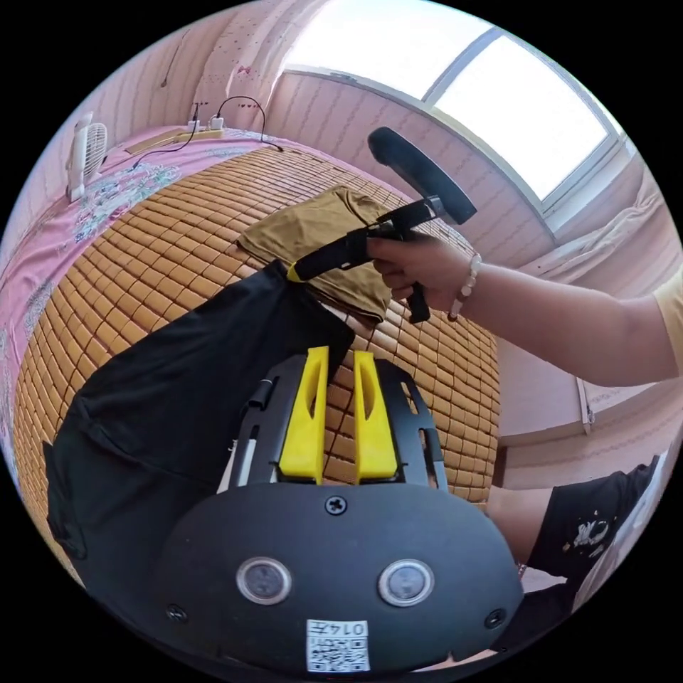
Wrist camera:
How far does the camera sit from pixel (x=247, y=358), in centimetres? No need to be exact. Pixel (x=247, y=358) sits about 21cm away.
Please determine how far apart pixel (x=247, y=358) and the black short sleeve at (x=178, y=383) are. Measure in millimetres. Somewhere around 85mm.
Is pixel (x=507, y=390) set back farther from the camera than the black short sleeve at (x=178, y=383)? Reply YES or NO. YES
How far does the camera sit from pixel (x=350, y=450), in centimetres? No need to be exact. 21cm, roughly.
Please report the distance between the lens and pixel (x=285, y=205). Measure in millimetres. Looks like 340mm.
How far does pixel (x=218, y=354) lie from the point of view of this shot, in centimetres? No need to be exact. Close to 20cm.
